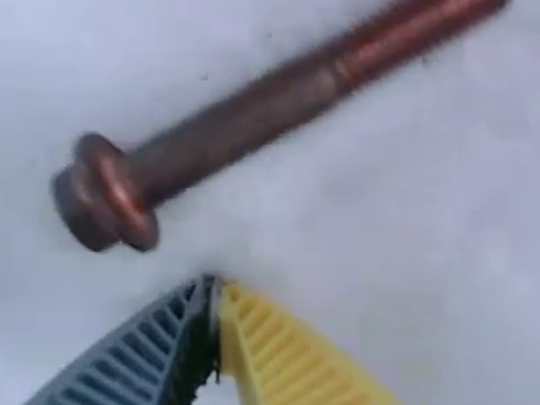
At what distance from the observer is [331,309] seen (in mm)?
136

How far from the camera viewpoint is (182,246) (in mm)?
129

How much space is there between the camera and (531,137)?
0.392 ft

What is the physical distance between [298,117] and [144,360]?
0.169ft

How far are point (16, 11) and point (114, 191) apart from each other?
0.037 metres

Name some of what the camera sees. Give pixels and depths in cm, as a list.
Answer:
- copper bolt (278, 107): 11.2 cm

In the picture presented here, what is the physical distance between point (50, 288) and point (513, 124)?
0.103m

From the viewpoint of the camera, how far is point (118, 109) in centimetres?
11.7

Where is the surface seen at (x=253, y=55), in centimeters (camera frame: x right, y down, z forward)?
(-0.3, -2.7, 11.2)

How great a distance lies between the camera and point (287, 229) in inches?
5.04

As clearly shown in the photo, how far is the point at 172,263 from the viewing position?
0.131 m

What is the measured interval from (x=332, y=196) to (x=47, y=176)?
0.059 metres

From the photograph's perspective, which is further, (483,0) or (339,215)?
(339,215)

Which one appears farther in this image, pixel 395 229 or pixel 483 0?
pixel 395 229

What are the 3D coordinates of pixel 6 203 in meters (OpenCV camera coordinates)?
(-0.055, 0.000, 0.125)

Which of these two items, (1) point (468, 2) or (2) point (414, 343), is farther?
(2) point (414, 343)

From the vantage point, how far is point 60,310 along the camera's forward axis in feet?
0.446

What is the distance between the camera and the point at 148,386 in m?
0.097
